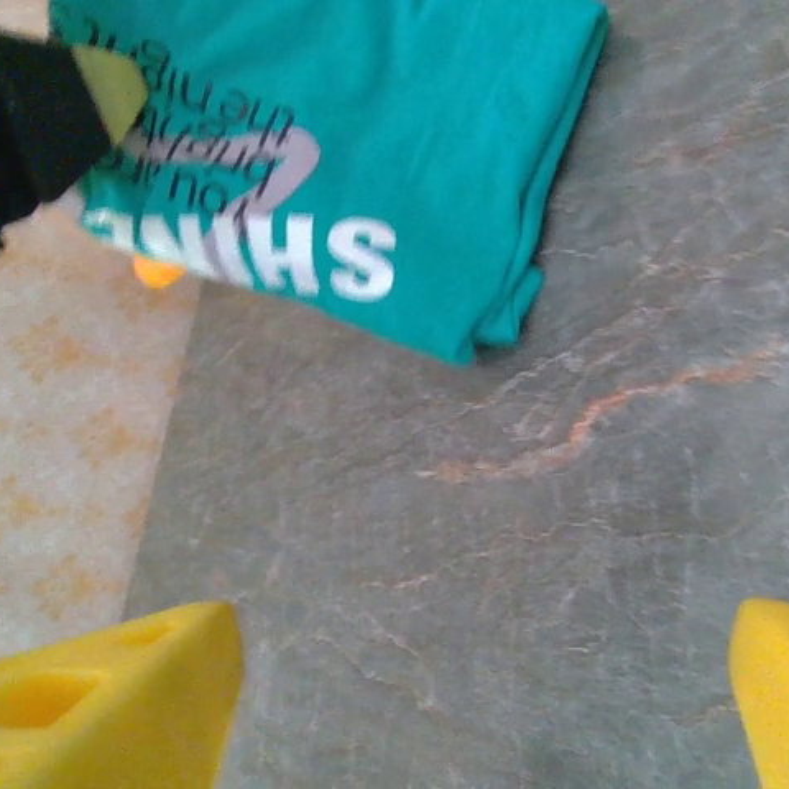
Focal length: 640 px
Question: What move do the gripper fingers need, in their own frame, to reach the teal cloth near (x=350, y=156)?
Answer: In the end effector's own frame, reaching the teal cloth near (x=350, y=156) takes a move of 0.056 m to the left, 0.043 m up and 0.214 m forward.

